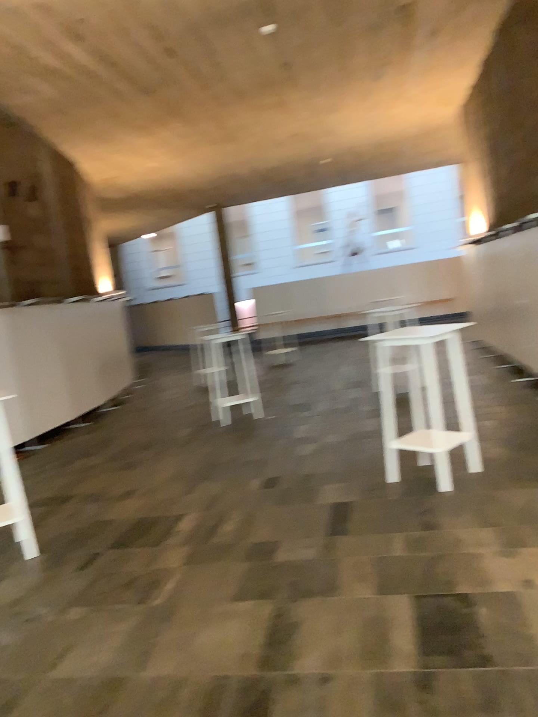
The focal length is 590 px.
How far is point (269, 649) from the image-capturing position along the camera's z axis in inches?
106

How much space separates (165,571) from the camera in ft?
12.0

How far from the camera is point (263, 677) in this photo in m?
2.52

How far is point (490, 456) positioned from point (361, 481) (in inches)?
44.3

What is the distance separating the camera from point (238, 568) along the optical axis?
3.56 m

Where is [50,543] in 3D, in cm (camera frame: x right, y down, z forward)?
(-161, 143, 438)

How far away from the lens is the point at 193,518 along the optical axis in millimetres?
4473

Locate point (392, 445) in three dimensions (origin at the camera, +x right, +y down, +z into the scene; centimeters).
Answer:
(101, 77, 479)

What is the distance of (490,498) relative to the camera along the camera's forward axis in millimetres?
4078

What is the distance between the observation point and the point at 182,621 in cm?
305

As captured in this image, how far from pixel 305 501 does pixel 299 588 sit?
1.31m

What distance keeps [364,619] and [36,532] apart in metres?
2.93

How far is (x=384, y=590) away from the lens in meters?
3.07

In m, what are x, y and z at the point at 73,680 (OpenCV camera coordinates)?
(-0.89, 1.50, 2.70)

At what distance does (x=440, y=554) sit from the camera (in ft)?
11.1
